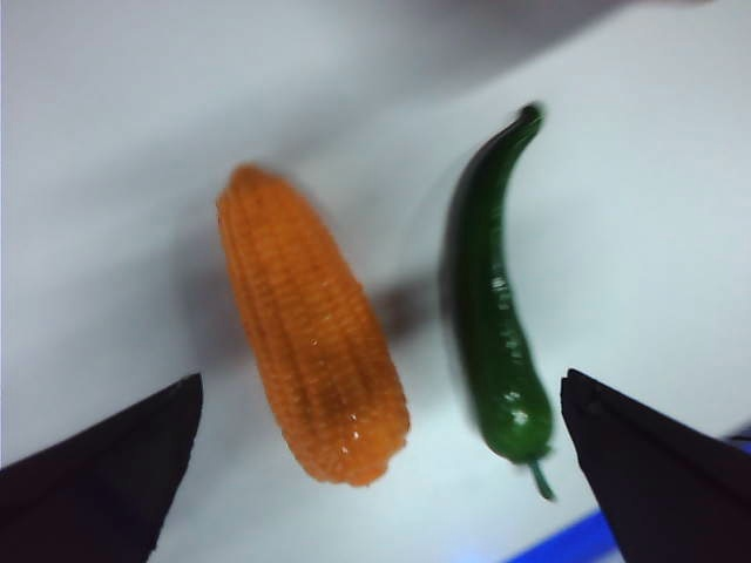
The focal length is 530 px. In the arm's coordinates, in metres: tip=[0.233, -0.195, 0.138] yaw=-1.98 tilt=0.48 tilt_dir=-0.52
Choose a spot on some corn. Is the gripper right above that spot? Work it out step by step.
Corn: pixel (313, 329)
Spot straight below the gripper: (375, 377)
Gap right in the image: about -0.021 m
Gap up in the image: about 0.017 m
Image right, in the arm's axes = (cos(yaw), sin(yaw)) = (cos(-1.98), sin(-1.98)) = (-0.398, -0.917)
Image up, in the arm's axes = (-sin(yaw), cos(yaw)) = (0.917, -0.398)
Move = gap right * image right + gap up * image up = -0.021 * (-0.398, -0.917) + 0.017 * (0.917, -0.398) = (0.024, 0.012) m
Target = tip + move = (0.233, -0.195) + (0.024, 0.012) = (0.257, -0.183) m
Length of the move = sqrt(0.024^2 + 0.012^2) = 0.027 m
Lined up (within 0.02 m)? 0.027 >= 0.02, so no
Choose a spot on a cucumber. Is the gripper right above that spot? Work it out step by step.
Cucumber: pixel (494, 304)
Spot straight below the gripper: (375, 377)
Gap right in the image: about 0.051 m
Gap up in the image: about 0.028 m
Image right, in the arm's axes = (cos(yaw), sin(yaw)) = (cos(-1.98), sin(-1.98)) = (-0.398, -0.917)
Image up, in the arm's axes = (-sin(yaw), cos(yaw)) = (0.917, -0.398)
Move = gap right * image right + gap up * image up = 0.051 * (-0.398, -0.917) + 0.028 * (0.917, -0.398) = (0.005, -0.058) m
Target = tip + move = (0.233, -0.195) + (0.005, -0.058) = (0.238, -0.253) m
Length of the move = sqrt(0.005^2 + (-0.058)^2) = 0.058 m
Lined up (within 0.02 m)? 0.058 >= 0.02, so no
